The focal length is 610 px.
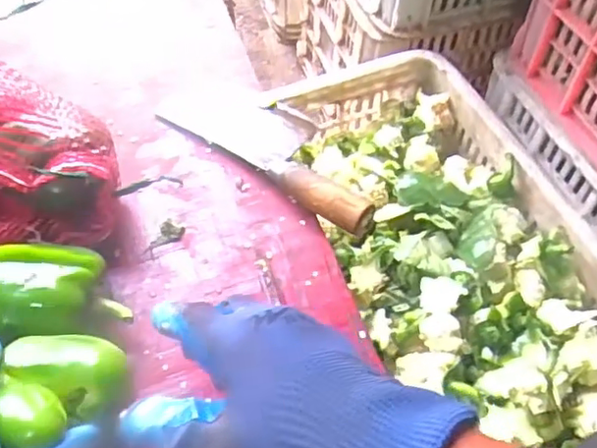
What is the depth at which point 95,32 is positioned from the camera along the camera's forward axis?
0.67 meters

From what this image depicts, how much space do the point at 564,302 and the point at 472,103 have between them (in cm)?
24.2

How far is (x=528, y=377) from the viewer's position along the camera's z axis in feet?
1.70

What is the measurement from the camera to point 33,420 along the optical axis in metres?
0.32

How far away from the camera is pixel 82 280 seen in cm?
42.6

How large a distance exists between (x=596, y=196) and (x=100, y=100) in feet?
1.71

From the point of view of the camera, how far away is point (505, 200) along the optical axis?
0.65 m

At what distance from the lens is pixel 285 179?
1.710 ft

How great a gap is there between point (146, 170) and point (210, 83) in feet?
0.42

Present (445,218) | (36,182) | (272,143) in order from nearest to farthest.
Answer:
(36,182), (272,143), (445,218)

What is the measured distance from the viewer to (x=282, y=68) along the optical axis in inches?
43.93

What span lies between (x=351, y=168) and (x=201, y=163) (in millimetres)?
182

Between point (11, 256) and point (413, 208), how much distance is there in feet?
1.26

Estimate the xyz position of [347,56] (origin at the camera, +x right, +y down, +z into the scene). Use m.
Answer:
(0.069, -0.238, 0.868)

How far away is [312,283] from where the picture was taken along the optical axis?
48.5cm

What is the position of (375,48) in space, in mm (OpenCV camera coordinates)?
(98, -223, 779)

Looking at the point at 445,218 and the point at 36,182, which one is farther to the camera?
the point at 445,218

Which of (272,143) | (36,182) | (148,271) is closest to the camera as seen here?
(36,182)

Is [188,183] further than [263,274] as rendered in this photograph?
Yes

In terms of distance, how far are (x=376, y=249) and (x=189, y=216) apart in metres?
0.19

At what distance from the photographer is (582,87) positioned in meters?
0.62

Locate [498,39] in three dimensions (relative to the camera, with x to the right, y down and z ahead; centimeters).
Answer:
(25.6, -23.7, 79.7)

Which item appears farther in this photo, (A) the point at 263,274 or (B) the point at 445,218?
(B) the point at 445,218
